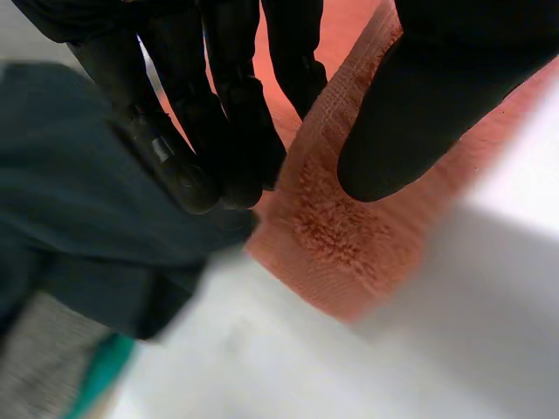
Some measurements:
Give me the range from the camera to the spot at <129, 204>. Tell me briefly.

The depth is 247 mm.

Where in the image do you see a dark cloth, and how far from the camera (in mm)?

<86, 202>, 250 mm

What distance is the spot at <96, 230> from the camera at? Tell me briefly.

Roughly 245 mm.

